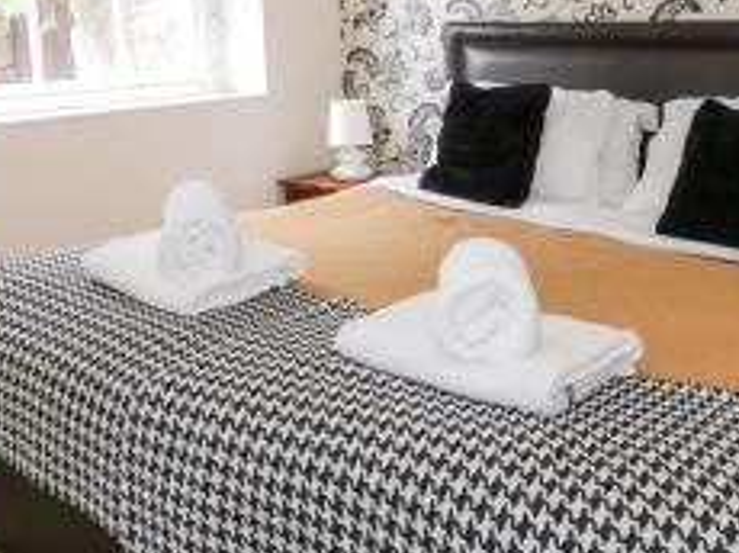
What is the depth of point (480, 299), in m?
1.499
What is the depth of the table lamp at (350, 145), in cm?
366.0
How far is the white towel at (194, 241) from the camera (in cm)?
194.3
